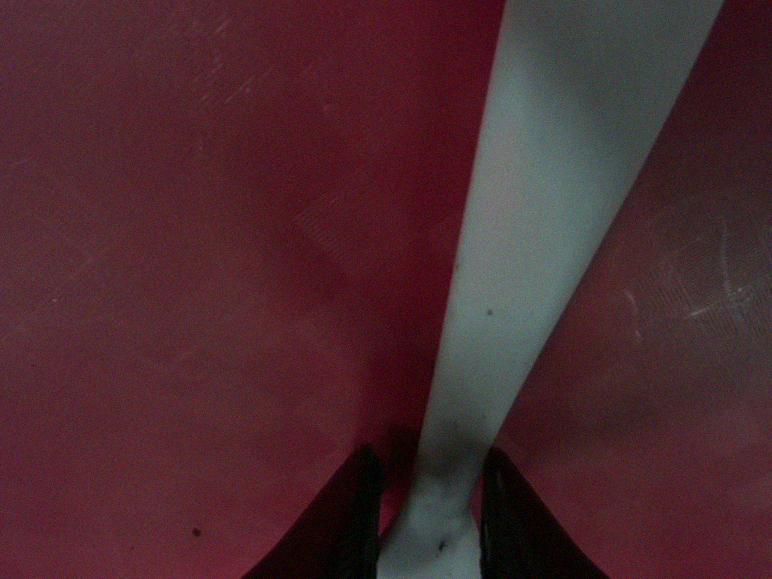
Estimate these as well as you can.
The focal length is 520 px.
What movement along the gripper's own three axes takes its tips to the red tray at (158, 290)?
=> Left: 3.8 centimeters / up: 4.0 centimeters / back: 0.4 centimeters.
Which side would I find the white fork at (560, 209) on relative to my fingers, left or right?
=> Right.
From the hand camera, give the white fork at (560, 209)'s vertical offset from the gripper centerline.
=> Up: 5.2 centimeters.
